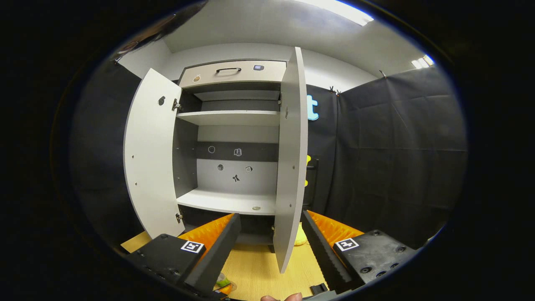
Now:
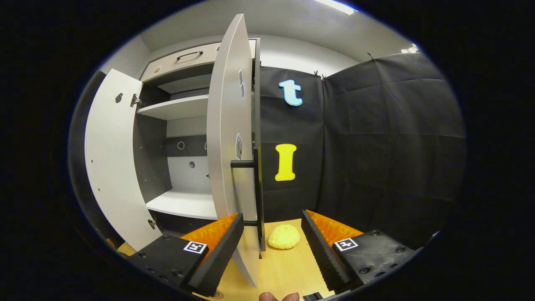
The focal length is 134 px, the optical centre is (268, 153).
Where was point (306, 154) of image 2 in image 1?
[319, 164]
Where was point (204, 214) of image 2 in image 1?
[232, 210]
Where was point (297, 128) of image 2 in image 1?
[313, 140]
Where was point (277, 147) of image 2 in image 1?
hidden
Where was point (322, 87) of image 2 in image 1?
[337, 103]
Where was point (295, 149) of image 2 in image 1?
[310, 159]
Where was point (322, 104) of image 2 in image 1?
[336, 119]
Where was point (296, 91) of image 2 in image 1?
[313, 106]
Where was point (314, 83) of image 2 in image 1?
[329, 98]
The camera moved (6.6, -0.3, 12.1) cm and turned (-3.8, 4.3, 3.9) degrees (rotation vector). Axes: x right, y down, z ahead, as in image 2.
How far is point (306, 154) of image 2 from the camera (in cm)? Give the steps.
Same point in image 1: (319, 164)
Lens distortion: small
With the camera's turn undone = (319, 164) rotated by (3.8, -4.3, -3.9) degrees = (308, 152)
Parallax in x = 308 − 306 = 2 px, too small to triangulate
Estimated depth ≈ 109.3 cm
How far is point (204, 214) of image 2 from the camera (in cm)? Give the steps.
Same point in image 1: (232, 210)
Lens distortion: too large to triangulate
Estimated depth ≈ 41.0 cm
